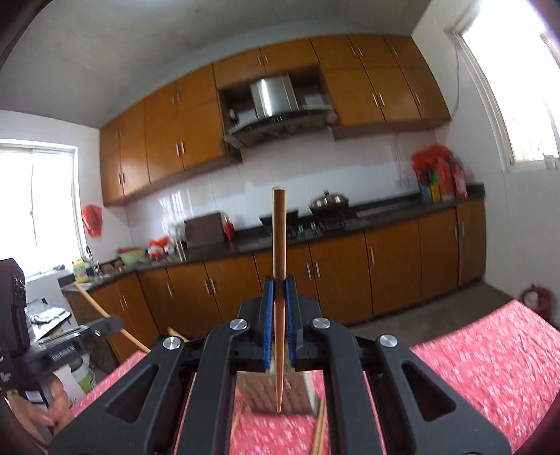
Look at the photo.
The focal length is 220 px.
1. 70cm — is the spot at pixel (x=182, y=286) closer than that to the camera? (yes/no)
no
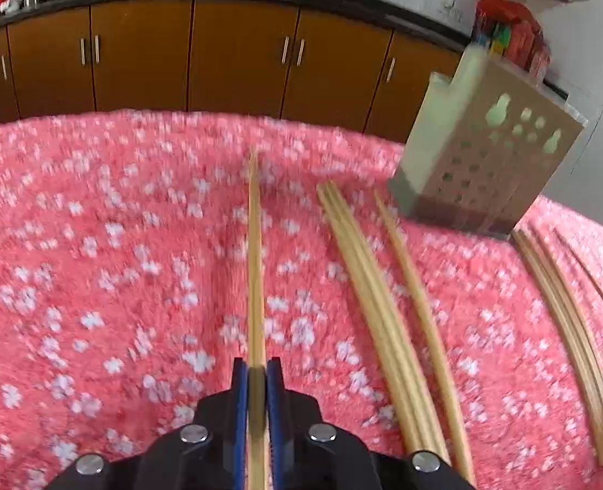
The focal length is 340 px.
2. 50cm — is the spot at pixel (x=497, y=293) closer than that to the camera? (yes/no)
yes
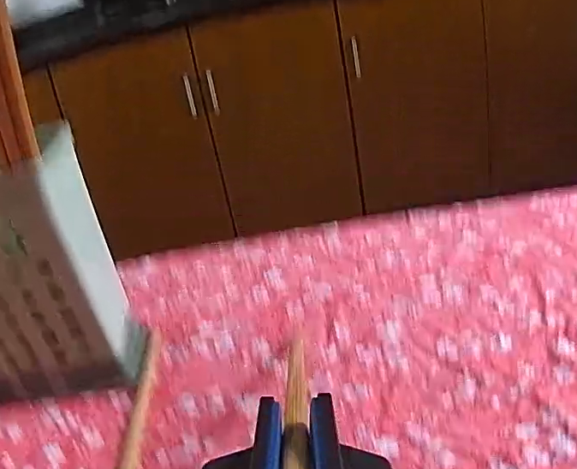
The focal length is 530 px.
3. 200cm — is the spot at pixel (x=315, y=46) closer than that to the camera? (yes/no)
yes
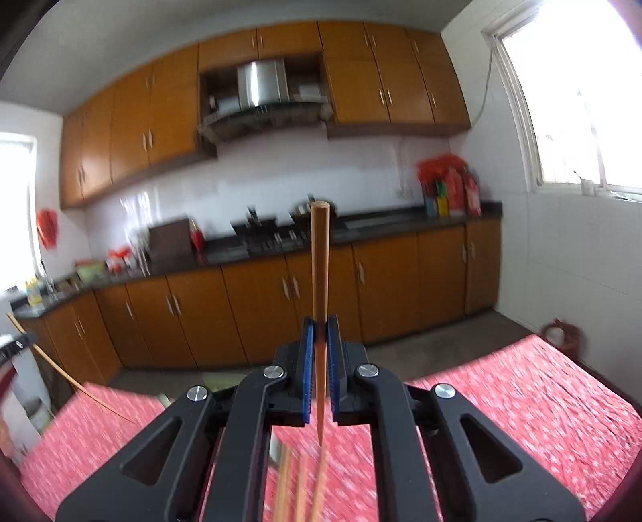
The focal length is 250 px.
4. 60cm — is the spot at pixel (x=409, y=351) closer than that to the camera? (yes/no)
no
